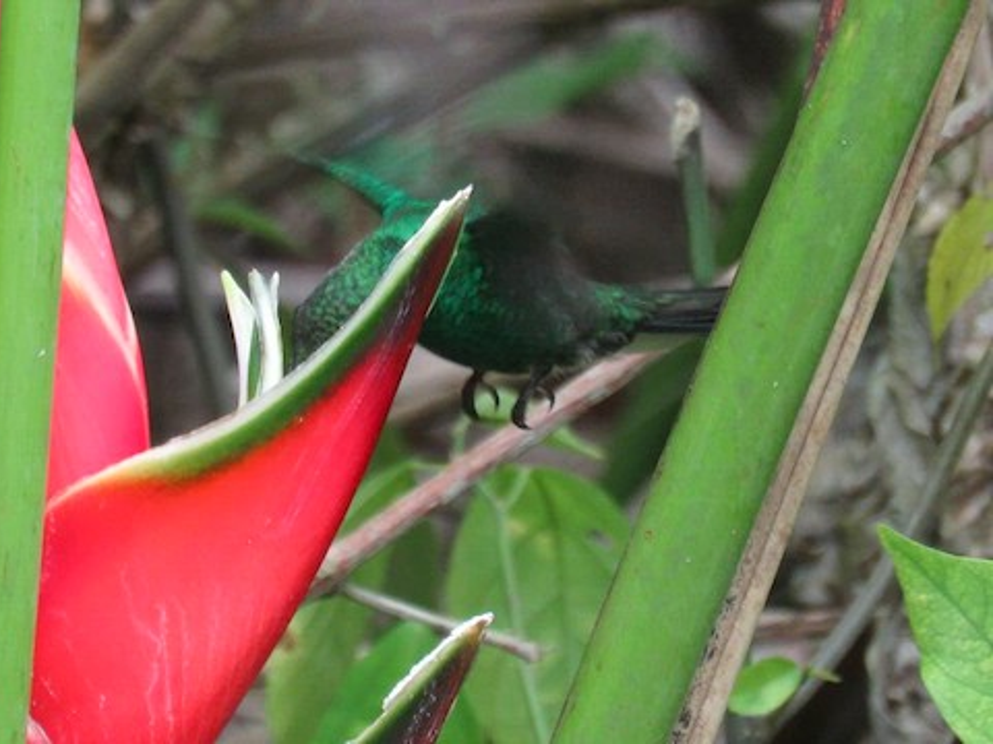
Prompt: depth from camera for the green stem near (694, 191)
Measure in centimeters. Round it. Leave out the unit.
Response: 74

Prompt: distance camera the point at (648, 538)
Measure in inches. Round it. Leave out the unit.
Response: 18

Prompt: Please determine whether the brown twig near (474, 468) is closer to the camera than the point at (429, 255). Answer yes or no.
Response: no

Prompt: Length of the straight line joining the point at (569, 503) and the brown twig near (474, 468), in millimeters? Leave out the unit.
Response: 48

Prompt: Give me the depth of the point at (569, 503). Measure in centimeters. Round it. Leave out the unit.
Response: 72

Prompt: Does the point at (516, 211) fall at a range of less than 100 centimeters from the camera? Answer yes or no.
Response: yes

